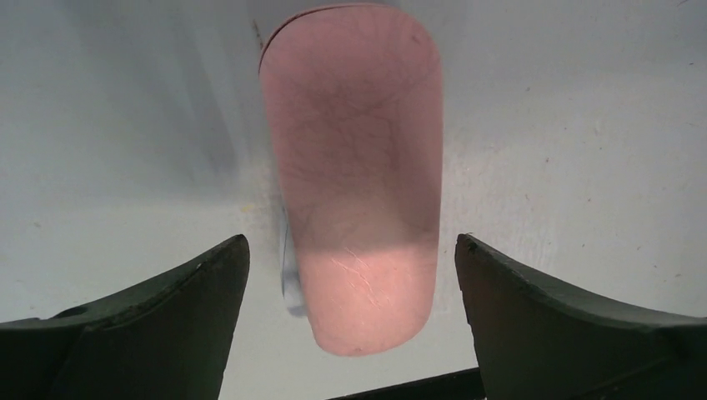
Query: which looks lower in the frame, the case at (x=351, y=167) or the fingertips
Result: the fingertips
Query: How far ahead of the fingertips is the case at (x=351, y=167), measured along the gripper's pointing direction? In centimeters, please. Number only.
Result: 0.8
